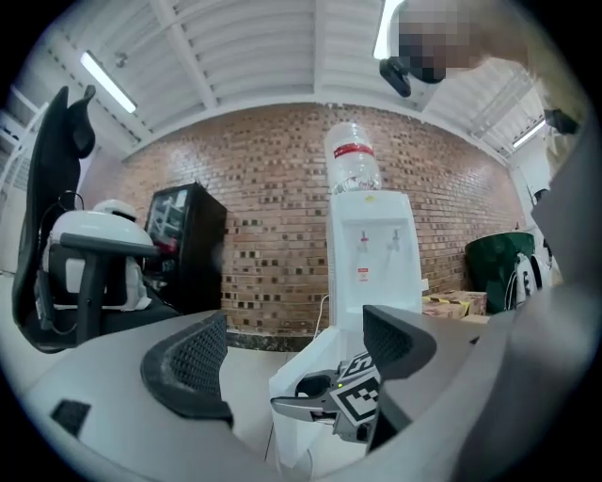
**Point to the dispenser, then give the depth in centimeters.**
372,253, 43.5 centimeters

